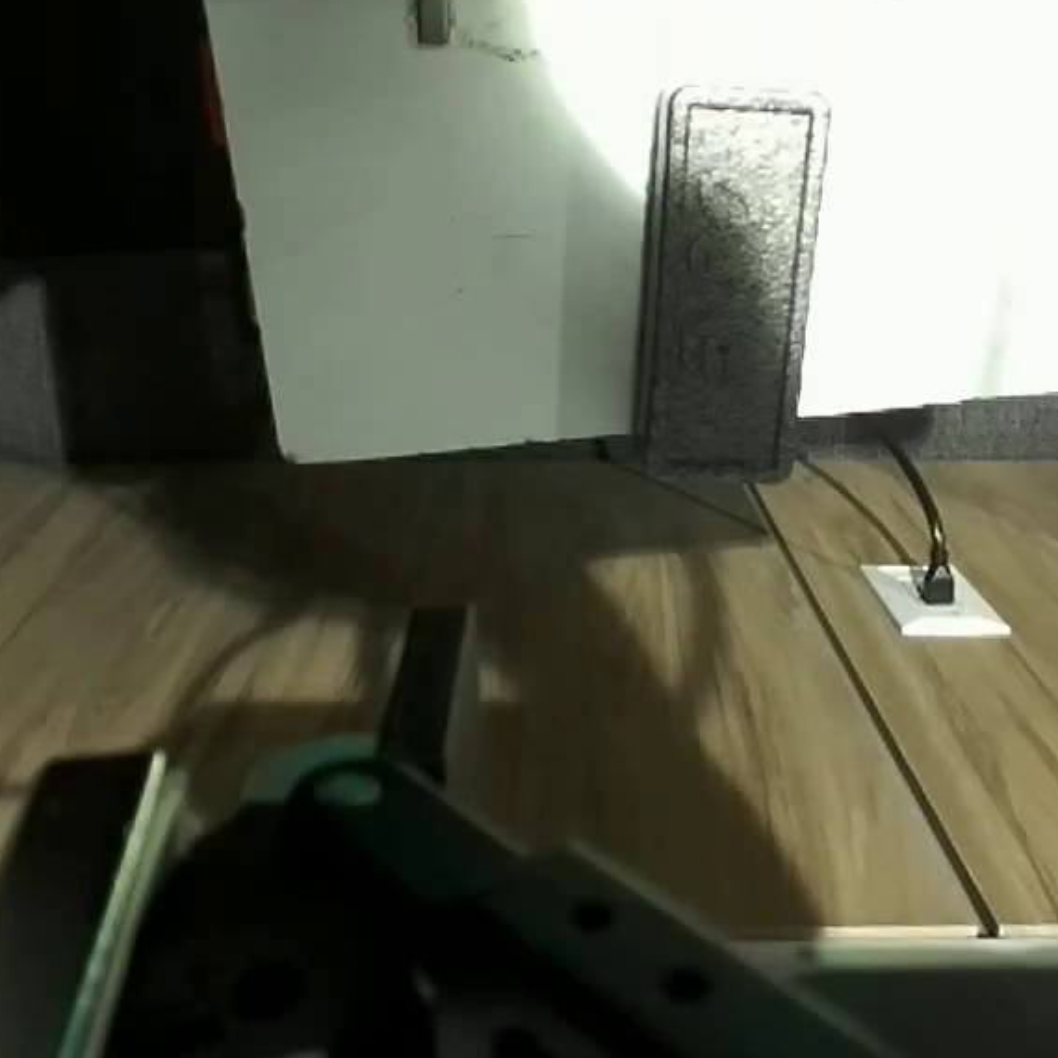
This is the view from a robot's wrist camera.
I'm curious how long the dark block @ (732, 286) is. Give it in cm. Around 12.3 cm long.
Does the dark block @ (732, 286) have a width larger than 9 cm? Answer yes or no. No.
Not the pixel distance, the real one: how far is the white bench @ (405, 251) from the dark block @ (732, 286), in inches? About 4.3 in.
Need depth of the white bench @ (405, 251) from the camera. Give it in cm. That's 45.2 cm.
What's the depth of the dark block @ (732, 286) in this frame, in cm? Depth: 44.8 cm.
